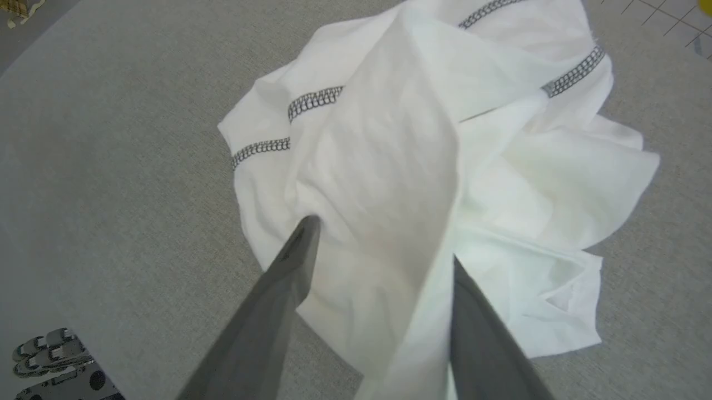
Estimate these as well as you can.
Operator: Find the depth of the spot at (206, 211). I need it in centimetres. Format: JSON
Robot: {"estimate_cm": 16.6}
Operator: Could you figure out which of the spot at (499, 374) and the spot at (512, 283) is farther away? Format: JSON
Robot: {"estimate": "spot at (512, 283)"}
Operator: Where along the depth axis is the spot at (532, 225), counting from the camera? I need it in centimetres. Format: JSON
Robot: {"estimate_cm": 12.0}
